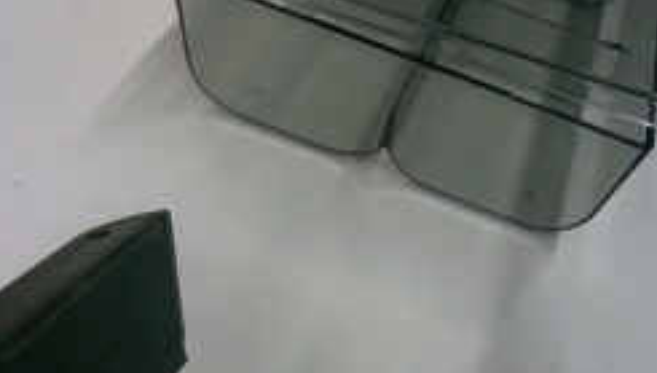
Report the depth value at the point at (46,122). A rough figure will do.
Approximately 18 cm.

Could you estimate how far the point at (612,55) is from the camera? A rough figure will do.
Approximately 18 cm.

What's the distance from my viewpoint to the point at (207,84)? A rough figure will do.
Approximately 17 cm.

